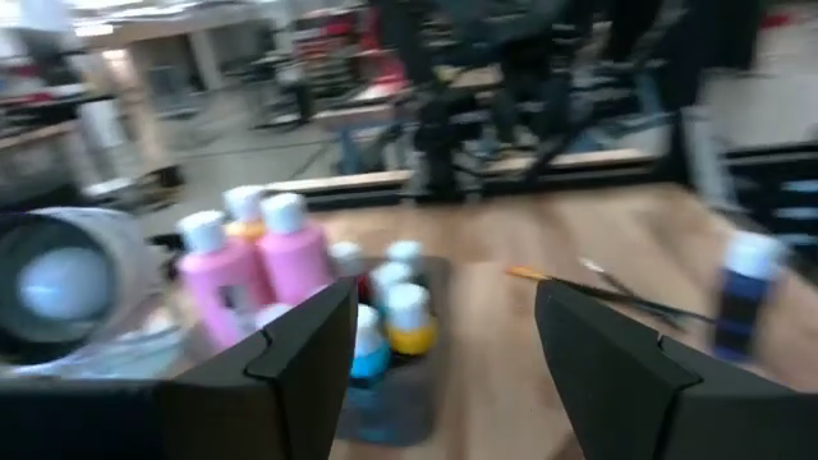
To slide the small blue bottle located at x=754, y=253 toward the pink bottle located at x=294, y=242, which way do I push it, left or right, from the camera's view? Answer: left
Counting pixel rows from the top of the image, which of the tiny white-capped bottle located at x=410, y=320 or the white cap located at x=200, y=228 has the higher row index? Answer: the tiny white-capped bottle
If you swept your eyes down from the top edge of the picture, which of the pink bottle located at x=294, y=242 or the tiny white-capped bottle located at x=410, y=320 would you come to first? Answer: the pink bottle
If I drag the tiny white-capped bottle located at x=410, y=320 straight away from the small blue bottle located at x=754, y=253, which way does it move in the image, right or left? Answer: left
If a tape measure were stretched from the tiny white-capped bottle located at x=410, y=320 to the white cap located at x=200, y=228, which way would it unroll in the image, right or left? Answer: left
